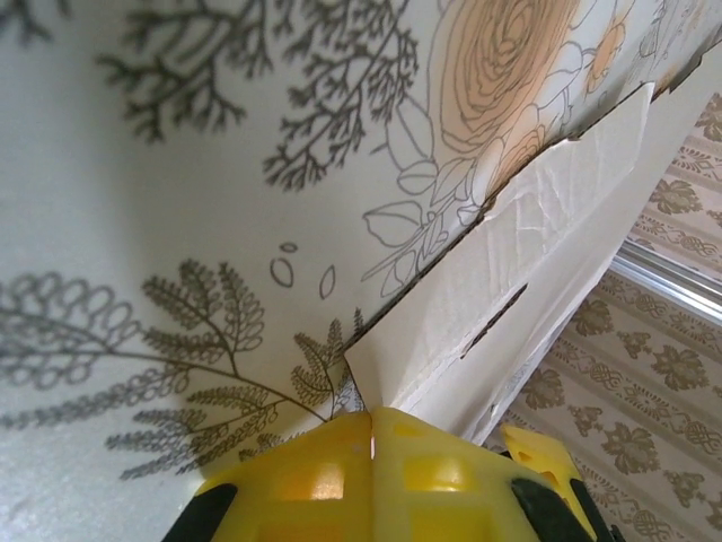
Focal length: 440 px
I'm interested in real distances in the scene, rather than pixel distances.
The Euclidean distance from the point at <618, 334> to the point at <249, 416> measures 734 millimeters.
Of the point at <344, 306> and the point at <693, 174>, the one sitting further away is the point at <693, 174>.
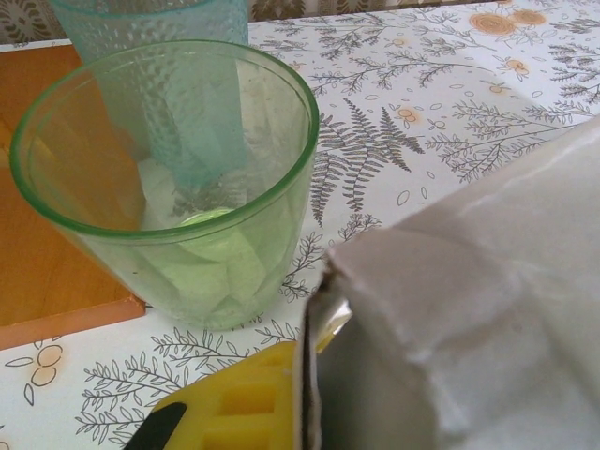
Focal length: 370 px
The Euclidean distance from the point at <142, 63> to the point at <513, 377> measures 172 millimeters.
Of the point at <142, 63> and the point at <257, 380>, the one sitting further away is the point at <142, 63>.
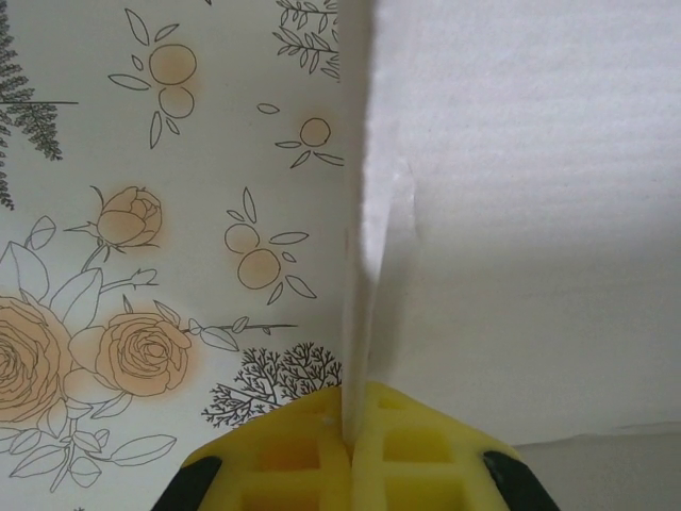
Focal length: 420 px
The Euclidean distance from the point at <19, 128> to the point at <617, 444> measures 203 millimeters.
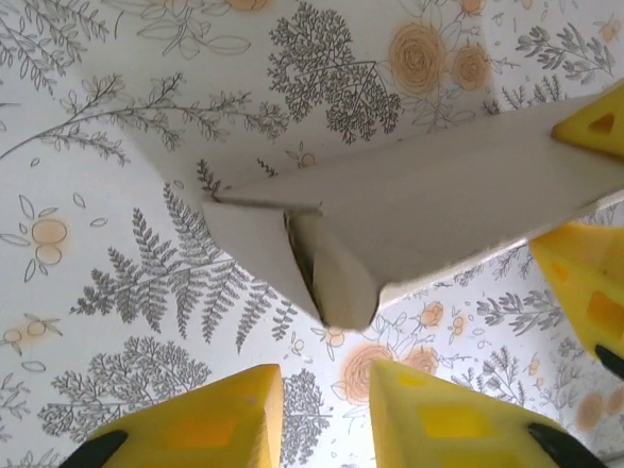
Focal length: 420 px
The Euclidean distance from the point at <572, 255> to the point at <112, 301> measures 186 millimeters.
